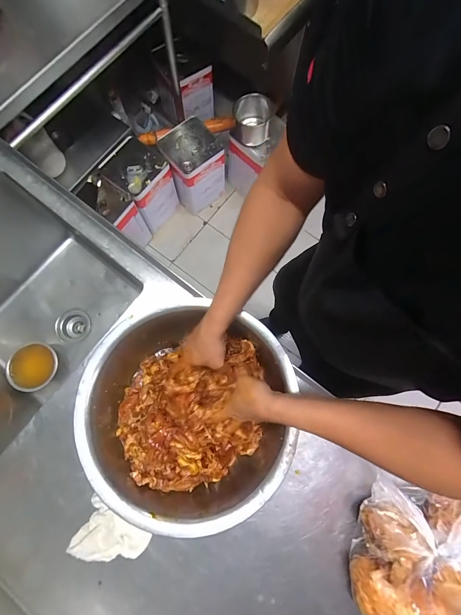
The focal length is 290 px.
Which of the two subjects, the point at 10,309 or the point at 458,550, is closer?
the point at 458,550

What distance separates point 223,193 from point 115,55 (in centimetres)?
77.8

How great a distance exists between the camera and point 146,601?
21.18 inches

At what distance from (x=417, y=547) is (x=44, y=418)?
72.4cm

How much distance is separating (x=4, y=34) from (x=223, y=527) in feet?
4.299

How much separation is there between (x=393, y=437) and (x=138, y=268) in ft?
1.976

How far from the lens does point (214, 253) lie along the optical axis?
1.671 metres

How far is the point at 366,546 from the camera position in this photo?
20.26 inches

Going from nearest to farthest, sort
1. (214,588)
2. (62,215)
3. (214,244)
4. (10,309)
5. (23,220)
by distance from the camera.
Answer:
(214,588) → (62,215) → (23,220) → (10,309) → (214,244)

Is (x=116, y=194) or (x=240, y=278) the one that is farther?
(x=116, y=194)

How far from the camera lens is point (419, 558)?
473 mm

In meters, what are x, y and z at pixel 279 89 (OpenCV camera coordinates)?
(0.240, -1.066, 1.410)

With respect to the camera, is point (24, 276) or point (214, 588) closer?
point (214, 588)

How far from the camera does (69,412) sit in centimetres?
61.4

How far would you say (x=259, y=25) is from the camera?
91.2cm

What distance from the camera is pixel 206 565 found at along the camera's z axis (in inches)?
21.55

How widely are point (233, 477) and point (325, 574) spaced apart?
25.4cm

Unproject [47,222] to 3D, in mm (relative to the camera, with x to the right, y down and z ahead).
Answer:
(-635, -294, 1000)

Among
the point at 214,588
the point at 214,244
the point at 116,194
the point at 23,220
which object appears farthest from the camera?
the point at 214,244

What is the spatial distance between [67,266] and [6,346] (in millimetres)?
383

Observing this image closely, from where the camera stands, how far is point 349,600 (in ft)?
1.777

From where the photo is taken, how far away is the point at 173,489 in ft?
1.703

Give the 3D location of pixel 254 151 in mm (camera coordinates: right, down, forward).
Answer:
(112, -726, 1339)
